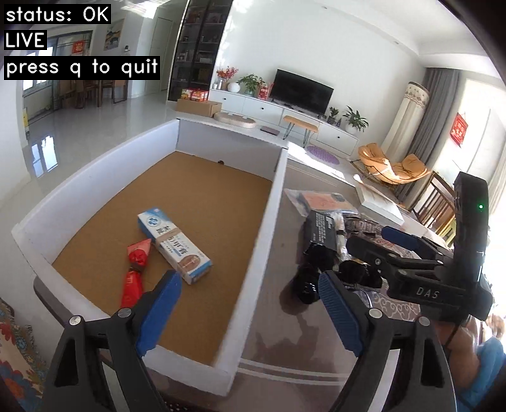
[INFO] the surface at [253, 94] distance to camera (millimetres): 2598
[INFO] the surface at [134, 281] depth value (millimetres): 200
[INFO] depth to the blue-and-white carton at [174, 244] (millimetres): 260
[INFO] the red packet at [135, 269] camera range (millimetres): 219
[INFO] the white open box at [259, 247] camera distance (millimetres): 208
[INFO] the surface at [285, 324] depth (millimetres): 237
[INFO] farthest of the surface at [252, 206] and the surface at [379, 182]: surface at [379, 182]
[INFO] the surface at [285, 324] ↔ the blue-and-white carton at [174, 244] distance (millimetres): 193
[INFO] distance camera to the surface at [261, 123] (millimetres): 2758
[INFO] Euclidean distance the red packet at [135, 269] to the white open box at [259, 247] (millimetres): 165
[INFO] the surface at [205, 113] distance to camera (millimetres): 2538
